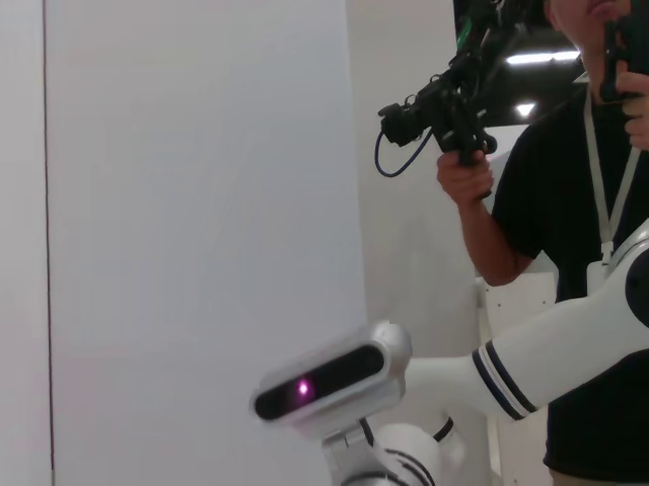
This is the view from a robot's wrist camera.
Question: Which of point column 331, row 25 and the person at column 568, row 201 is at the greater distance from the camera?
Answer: person at column 568, row 201

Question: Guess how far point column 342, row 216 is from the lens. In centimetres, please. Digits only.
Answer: 79.0

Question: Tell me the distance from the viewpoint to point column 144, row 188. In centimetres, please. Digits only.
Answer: 77.4

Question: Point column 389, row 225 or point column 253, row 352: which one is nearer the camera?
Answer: point column 253, row 352

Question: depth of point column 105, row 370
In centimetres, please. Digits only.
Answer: 75.5

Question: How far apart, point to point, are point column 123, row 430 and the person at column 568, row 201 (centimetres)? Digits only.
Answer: 71.3

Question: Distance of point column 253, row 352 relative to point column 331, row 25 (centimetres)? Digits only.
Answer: 43.2

